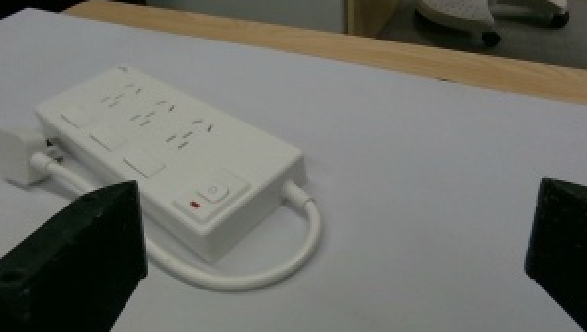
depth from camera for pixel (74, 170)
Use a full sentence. Seen from the camera, pixel (74, 170) lies at a depth of 31.4 cm.
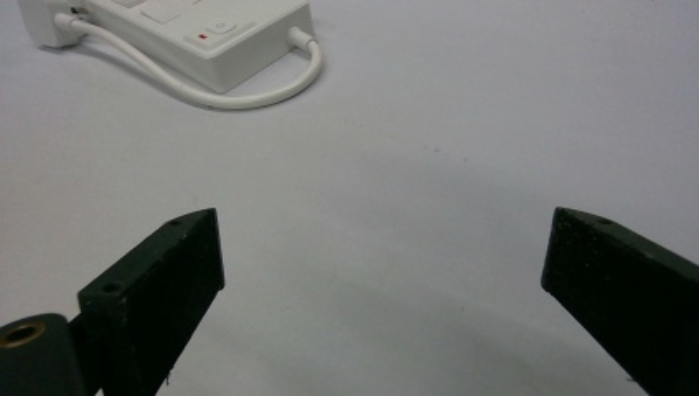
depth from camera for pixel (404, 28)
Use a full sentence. Seen from the camera, pixel (404, 28) lies at a depth of 25.3 cm.
